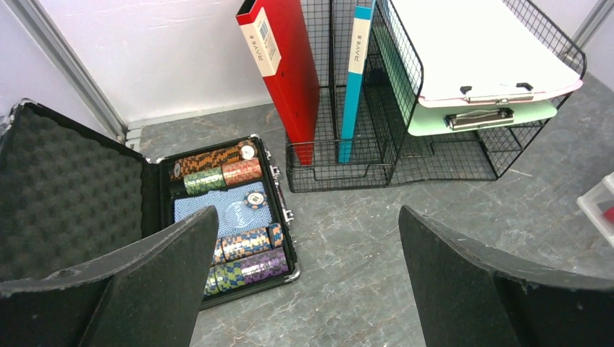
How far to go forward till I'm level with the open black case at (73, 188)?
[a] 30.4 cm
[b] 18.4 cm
b
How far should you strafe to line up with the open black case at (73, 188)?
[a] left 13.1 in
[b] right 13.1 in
a
